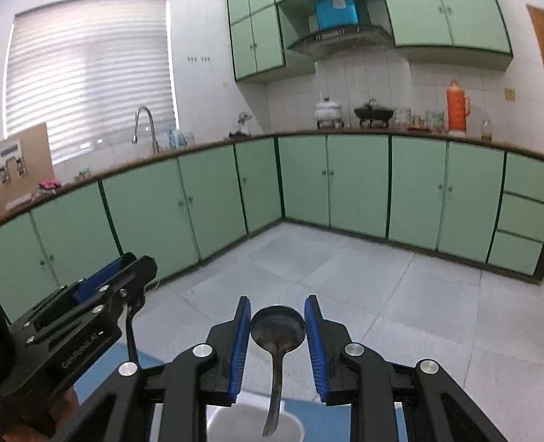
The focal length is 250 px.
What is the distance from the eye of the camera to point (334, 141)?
162.3 centimetres

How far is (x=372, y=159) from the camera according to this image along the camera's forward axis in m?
1.476

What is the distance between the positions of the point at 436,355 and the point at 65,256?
5.844 feet

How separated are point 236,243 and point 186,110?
1193 millimetres

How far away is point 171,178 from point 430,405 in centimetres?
150.1

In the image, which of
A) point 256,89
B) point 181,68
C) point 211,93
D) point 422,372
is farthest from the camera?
point 256,89

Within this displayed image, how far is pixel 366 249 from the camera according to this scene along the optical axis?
159.1 centimetres

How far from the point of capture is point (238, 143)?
1711 millimetres

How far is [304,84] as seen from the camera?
85.98 inches

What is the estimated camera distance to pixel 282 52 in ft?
5.617

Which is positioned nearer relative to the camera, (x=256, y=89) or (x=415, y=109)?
(x=415, y=109)

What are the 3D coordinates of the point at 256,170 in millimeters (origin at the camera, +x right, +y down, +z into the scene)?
(-117, -387, 1887)

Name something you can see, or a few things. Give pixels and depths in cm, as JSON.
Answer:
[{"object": "orange thermos", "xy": [457, 106], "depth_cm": 102.7}, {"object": "faucet", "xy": [153, 135], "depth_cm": 160.6}, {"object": "grey tiled floor", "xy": [359, 279], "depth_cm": 130.1}, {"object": "dark ladle", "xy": [277, 332], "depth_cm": 11.1}]

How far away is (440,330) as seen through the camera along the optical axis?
0.843 meters

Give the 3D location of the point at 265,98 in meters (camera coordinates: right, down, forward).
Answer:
(-0.073, -1.331, 2.492)

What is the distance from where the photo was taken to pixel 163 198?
135.8 centimetres

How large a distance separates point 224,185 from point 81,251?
1018 mm

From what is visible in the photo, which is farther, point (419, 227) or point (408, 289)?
point (419, 227)
